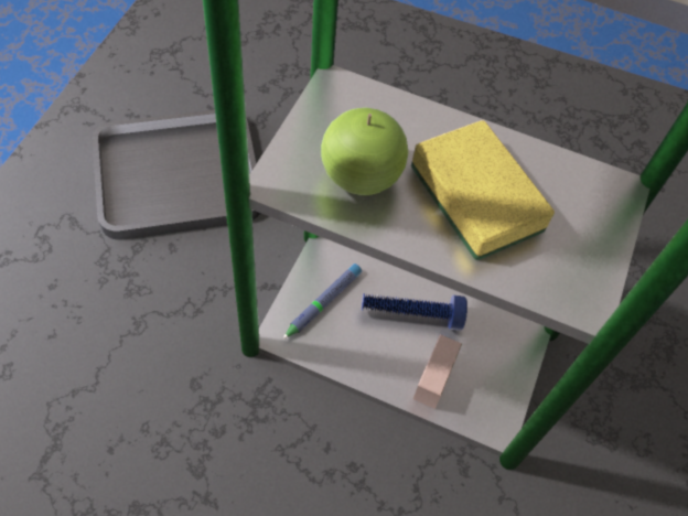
Input: Need depth of the sponge @ (481, 190) from the camera.
1. 929 millimetres
2. 1504 millimetres
3. 574 millimetres
4. 354 millimetres
Output: 3
Input: Hey, which is nearer the camera, the bolt @ (421, 308) or the point at (232, 60)?
1. the point at (232, 60)
2. the bolt @ (421, 308)
Output: 1
Input: Work out how far the bolt @ (421, 308) is from the sponge @ (481, 190).
1. 996 millimetres
2. 278 millimetres
3. 526 millimetres
4. 147 millimetres
Output: 2
Input: Along the viewing direction, how far away is the tray @ (160, 175)?
1. 358 millimetres
2. 220 millimetres
3. 581 millimetres
4. 944 millimetres
Output: 4
Input: How far from the camera would you say the marker @ (323, 300) is?
1. 839 millimetres
2. 1516 millimetres
Output: 1
Input: Find which of the point at (471, 235) and the point at (178, 161) lies farther from the camera.
1. the point at (471, 235)
2. the point at (178, 161)
Output: 2
Input: How far away from the viewer does the point at (324, 256) sit?
1. 605 millimetres
2. 413 millimetres
3. 886 millimetres
Output: 3
Input: What's the spatial distance between the tray @ (160, 175) and the point at (482, 390)?
1. 280 millimetres
2. 467 millimetres
3. 168 millimetres
Output: 2
